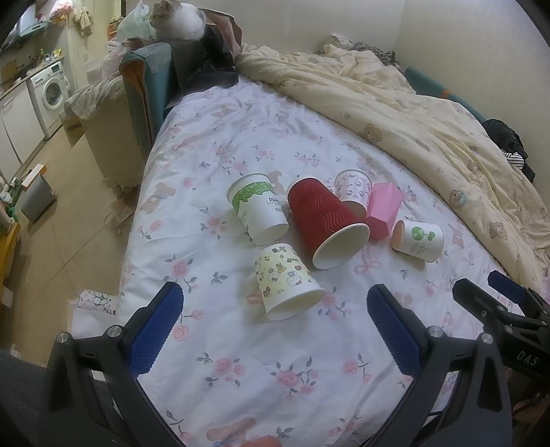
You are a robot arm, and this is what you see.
Prompt: What is the depth value of pixel 409,275 in metres? Leave out the unit.
Response: 0.304

Prompt: How do pixel 146,317 and pixel 301,293 compare, which is closer to the camera?
Response: pixel 146,317

Prompt: In this picture, how far from the camera is pixel 385,218 in metres? Leave out the unit.
Response: 0.310

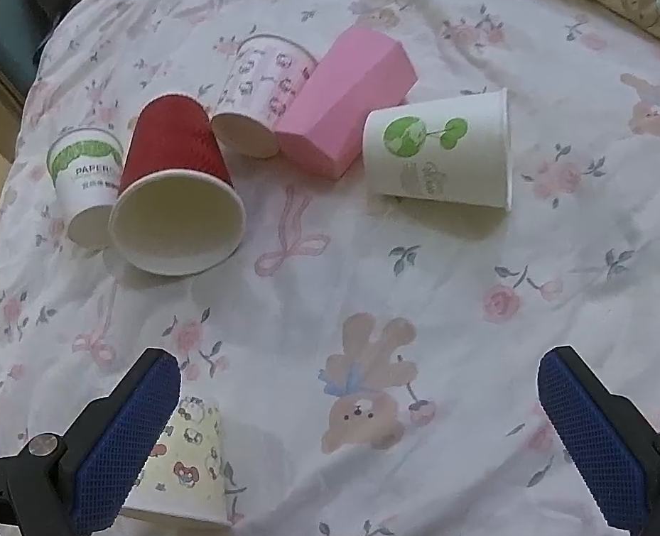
Prompt: What is the depth value of pixel 209,51 in metres? Leave out the unit.
Response: 0.403

Prompt: How do pixel 106,91 and pixel 188,351 compare, which is closer to the camera?
Response: pixel 188,351

Prompt: In this picture, how far from the camera is pixel 298,60 in metres? Leave out the unit.
Response: 0.282

